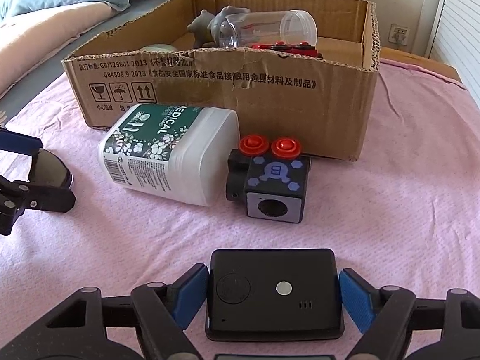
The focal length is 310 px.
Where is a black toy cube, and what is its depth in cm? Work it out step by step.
Position in the image: (272, 184)
Endpoints: (227, 179), (306, 189)
Apparent size = sqrt((306 - 227)^2 + (189 - 179)^2) = 80 px
True size ≈ 4.8 cm
Distance from the camera = focal length * true size / apparent size = 310 * 4.8 / 80 = 18.6 cm
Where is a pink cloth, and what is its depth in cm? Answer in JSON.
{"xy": [425, 214], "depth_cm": 19.7}
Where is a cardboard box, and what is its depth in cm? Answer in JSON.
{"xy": [313, 100], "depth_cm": 18.6}
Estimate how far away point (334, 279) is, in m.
0.138
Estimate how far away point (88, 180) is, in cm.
21.1
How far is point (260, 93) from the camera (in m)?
0.190
